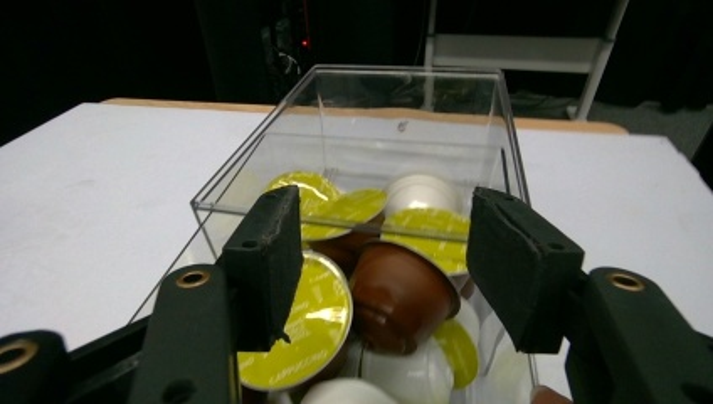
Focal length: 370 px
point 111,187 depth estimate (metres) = 0.382
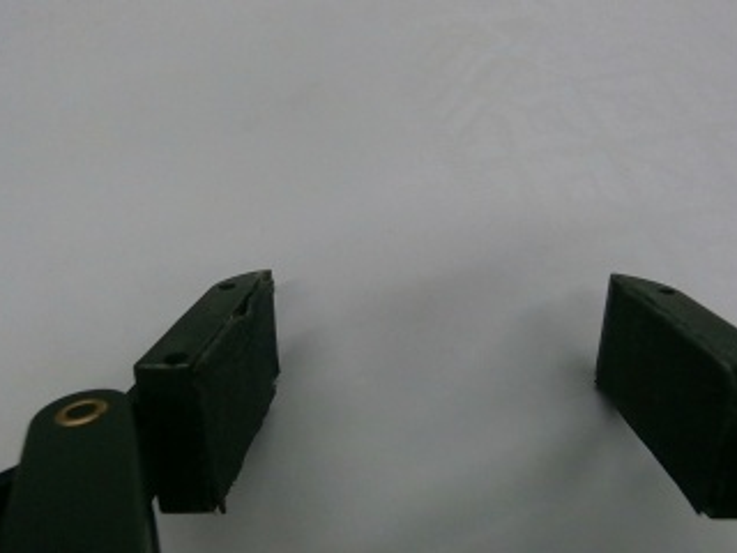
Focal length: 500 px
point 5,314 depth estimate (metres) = 0.158
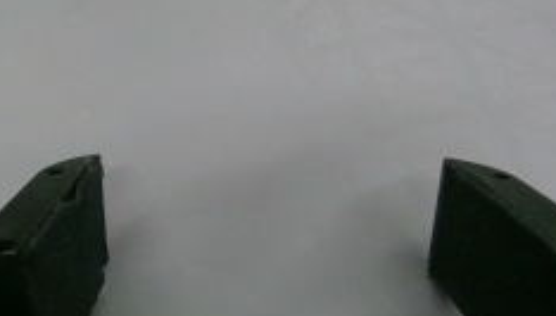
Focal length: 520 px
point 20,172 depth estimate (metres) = 0.153
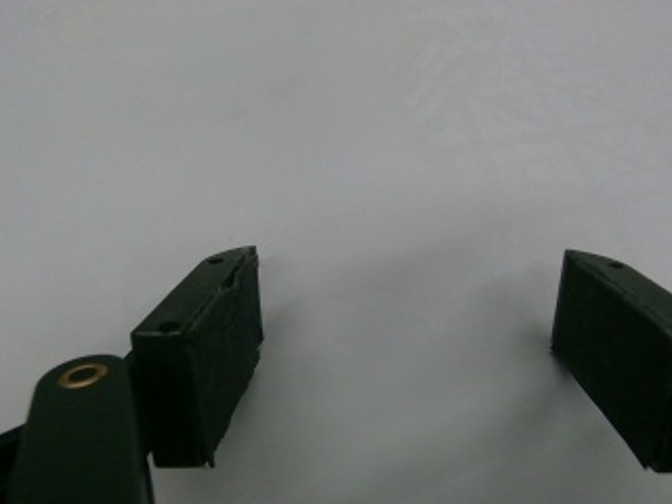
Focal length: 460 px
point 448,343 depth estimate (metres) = 0.150
